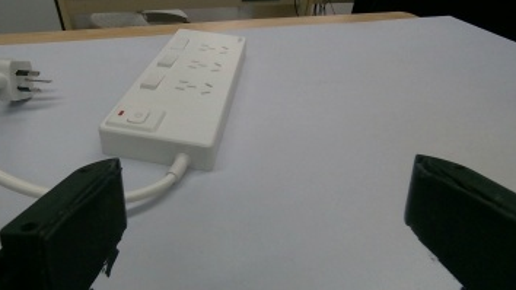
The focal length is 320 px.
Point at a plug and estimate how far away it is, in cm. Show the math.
Pixel: (18, 75)
Edge pixels: (19, 61), (19, 99)
Size in the image = 99 - 61 = 38 px
Real size ≈ 3.2 cm
Distance from the camera = focal length × real size / size in the image = 320 × 3.2 / 38 = 26.9 cm
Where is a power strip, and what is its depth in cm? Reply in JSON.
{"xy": [163, 121], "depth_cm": 24.6}
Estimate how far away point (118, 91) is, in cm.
31.9
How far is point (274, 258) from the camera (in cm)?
19.0
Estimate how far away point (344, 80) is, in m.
0.38
